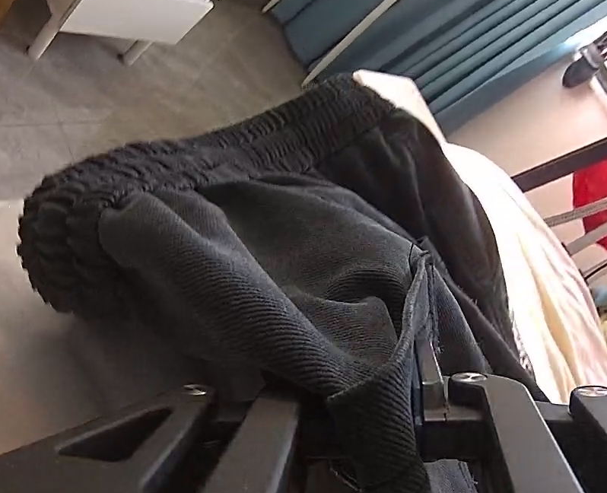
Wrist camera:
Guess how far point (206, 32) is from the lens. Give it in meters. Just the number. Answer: 1.75
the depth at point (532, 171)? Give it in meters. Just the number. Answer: 1.16
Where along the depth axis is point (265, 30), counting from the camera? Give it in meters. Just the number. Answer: 2.06
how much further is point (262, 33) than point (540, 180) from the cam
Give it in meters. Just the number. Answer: 0.88
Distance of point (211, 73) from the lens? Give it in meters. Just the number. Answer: 1.66
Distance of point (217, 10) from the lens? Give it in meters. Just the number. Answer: 1.86
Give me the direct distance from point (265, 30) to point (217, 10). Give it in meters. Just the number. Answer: 0.26
